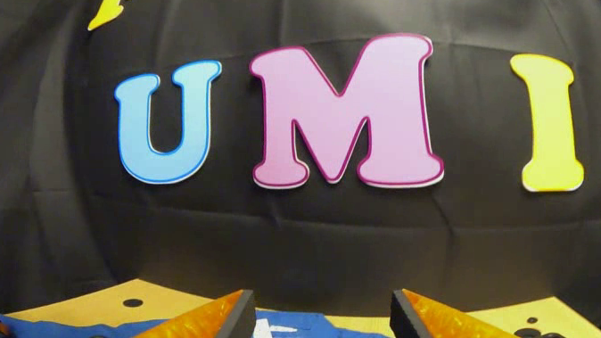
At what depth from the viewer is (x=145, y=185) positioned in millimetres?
624

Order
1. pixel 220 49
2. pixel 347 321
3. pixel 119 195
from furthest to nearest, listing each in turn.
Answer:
1. pixel 119 195
2. pixel 220 49
3. pixel 347 321

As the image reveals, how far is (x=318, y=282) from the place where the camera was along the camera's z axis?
536mm

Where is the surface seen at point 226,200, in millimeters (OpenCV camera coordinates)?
(-153, 72, 570)

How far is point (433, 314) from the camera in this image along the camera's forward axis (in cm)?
10.1

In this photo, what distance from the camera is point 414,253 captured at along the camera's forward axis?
0.477m

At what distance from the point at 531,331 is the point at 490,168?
0.374 m

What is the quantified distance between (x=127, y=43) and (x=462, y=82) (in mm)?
836

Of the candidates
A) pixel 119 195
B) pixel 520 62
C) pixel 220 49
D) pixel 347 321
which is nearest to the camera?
pixel 520 62

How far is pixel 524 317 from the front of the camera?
362 mm

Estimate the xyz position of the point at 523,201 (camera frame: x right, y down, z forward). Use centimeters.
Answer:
(41.1, 6.6, 40.7)

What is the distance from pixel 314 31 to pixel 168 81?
0.355m

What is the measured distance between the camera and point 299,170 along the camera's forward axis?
0.518 metres

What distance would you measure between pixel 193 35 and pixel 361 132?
47.7cm

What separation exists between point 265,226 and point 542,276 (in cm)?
61.3

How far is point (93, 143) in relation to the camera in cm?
65.2

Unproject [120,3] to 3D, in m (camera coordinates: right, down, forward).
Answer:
(-0.589, -0.601, 0.625)

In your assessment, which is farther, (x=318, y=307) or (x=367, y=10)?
(x=318, y=307)

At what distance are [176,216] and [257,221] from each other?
210 millimetres

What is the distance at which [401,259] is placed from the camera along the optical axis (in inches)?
19.10

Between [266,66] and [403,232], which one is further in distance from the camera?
[266,66]

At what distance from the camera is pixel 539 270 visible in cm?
40.2

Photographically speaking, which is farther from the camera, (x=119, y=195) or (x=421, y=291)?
(x=119, y=195)
